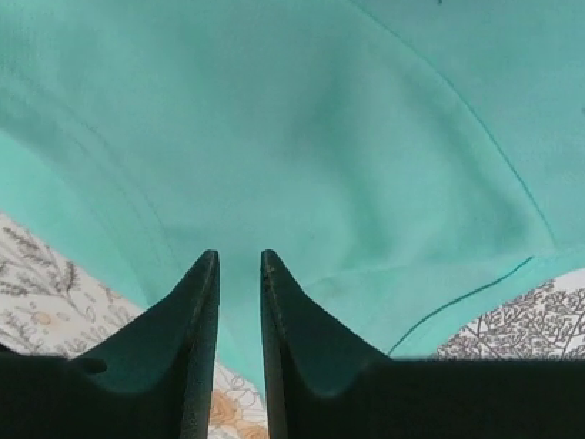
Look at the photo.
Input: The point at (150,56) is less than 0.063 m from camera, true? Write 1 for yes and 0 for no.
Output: 0
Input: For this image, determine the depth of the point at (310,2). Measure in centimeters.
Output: About 14.1 cm from the camera.
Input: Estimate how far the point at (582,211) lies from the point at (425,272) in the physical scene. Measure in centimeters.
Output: 5.6 cm or so.
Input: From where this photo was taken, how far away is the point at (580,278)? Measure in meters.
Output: Maybe 0.204 m.
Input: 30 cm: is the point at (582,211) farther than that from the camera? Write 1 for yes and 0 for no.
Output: 0
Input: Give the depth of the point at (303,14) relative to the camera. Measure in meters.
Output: Its depth is about 0.143 m.
